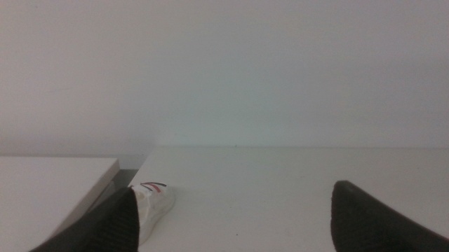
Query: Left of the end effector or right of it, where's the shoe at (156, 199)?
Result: The shoe at (156, 199)? left.
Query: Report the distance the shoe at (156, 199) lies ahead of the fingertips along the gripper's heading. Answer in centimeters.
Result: Around 27.3 centimetres forward.
